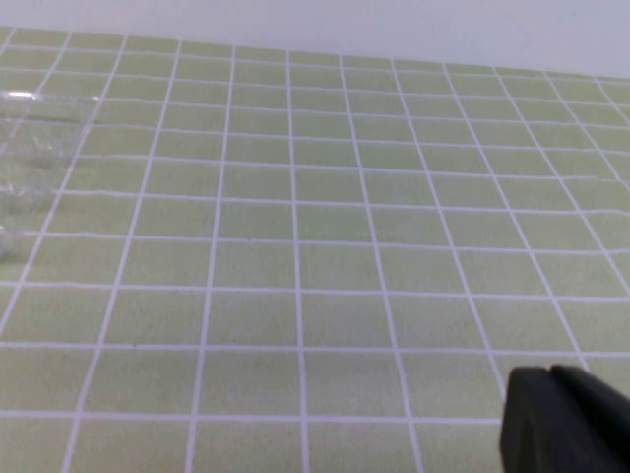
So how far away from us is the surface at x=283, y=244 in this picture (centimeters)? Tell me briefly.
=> Around 35.0 centimeters.
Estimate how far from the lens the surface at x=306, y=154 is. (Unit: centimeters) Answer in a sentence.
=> The camera is 42.2 centimeters from the surface at x=306, y=154.
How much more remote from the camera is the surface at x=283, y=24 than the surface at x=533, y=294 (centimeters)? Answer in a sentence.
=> The surface at x=283, y=24 is 17.6 centimeters farther back.
